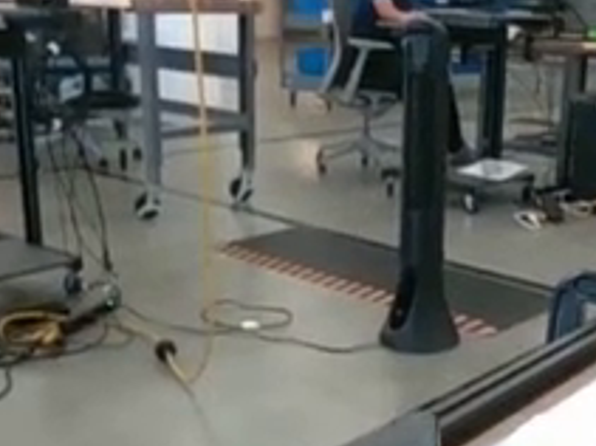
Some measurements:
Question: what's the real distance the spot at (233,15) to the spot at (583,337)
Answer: Approximately 4.35 meters.

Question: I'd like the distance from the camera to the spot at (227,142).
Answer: Approximately 5.37 meters.

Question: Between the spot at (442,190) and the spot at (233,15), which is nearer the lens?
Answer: The spot at (442,190).

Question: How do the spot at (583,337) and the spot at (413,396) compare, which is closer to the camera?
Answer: The spot at (583,337).

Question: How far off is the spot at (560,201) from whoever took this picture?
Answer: Approximately 4.53 meters.

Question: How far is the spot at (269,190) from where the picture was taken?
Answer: Approximately 5.04 meters.

